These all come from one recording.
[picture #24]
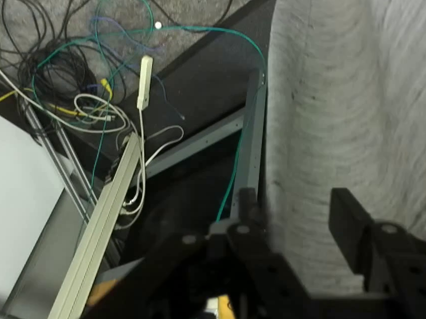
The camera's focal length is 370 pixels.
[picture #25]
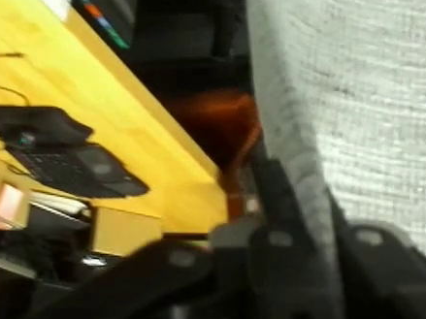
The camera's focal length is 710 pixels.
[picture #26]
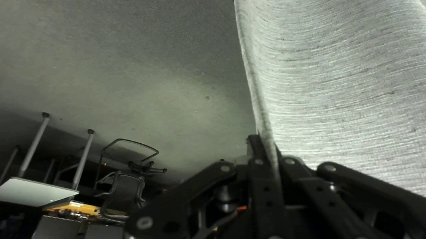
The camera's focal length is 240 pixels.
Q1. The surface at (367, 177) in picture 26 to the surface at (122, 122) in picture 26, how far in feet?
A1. 8.3 feet

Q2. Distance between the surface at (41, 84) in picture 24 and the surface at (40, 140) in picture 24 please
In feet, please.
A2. 0.8 feet

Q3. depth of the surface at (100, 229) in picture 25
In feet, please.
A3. 7.1 feet

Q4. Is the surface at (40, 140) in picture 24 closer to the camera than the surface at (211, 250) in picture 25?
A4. No

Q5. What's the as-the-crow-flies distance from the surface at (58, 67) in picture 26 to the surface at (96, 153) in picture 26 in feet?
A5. 5.1 feet

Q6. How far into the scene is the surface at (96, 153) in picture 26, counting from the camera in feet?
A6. 10.2 feet

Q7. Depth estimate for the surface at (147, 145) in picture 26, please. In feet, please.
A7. 9.3 feet

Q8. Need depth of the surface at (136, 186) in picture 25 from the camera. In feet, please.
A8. 5.9 feet

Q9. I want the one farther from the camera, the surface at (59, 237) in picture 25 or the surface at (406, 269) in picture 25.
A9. The surface at (59, 237) in picture 25

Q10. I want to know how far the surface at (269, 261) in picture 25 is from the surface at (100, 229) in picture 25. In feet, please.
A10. 6.8 feet

